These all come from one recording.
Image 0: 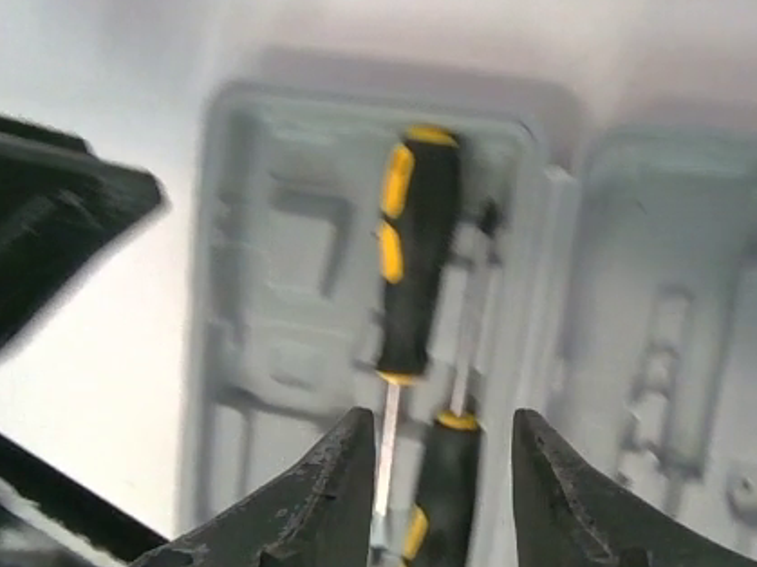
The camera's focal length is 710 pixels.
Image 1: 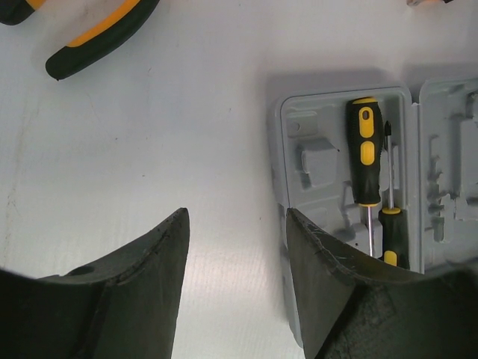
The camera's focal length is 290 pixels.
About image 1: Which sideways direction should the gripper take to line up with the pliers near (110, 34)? left
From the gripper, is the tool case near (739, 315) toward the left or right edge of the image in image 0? right
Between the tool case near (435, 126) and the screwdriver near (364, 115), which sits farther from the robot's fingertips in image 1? the tool case
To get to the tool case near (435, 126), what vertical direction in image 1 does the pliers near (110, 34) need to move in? down
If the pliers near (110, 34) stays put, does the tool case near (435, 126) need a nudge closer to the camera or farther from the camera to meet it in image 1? closer
